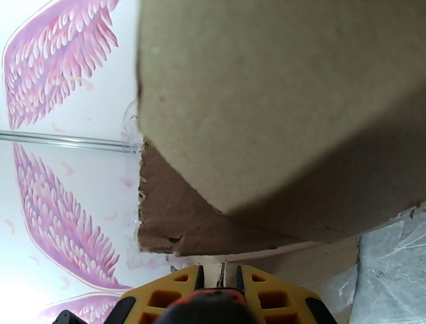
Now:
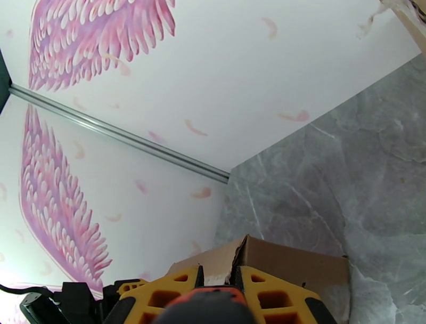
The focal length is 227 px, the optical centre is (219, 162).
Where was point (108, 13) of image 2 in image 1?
[64, 44]
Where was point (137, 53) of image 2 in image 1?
[94, 68]
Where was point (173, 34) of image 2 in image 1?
[117, 46]
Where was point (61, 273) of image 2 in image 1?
[78, 282]
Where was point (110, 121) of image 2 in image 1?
[87, 135]
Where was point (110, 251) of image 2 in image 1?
[115, 247]
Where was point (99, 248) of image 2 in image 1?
[105, 247]
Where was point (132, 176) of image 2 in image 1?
[118, 176]
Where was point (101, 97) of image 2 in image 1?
[74, 115]
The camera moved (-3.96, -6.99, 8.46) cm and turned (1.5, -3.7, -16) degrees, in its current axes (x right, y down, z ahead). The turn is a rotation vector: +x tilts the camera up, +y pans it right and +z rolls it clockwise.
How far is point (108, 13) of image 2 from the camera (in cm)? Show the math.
Match in image 1: (64, 44)
Lens distortion: too large to triangulate
Depth by eye: about 28.8 cm
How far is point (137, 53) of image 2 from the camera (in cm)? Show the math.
Match in image 1: (94, 68)
Lens distortion: too large to triangulate
Depth by eye: about 37.7 cm
